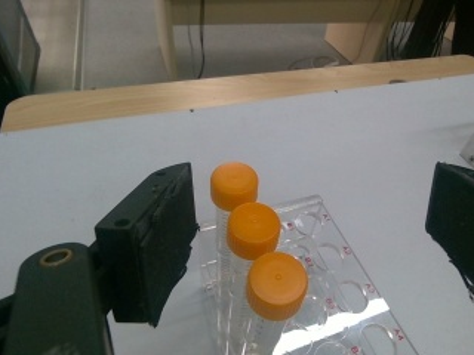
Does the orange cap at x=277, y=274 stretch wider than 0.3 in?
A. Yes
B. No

A.

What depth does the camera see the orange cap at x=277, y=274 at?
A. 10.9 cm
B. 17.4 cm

A.

